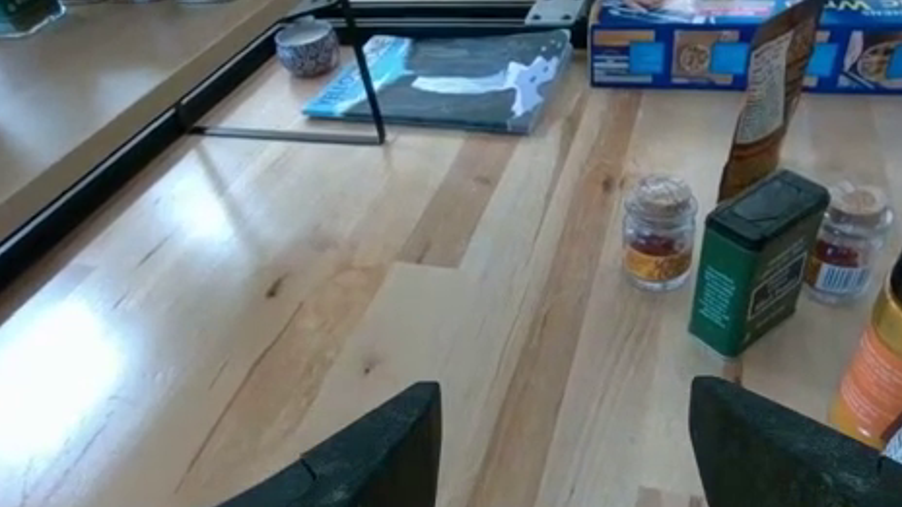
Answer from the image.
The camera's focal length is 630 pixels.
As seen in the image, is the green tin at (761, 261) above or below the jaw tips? above
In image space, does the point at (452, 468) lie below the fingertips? yes
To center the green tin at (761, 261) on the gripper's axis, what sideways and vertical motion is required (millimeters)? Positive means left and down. -107, 27
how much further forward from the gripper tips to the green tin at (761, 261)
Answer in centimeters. 17.8
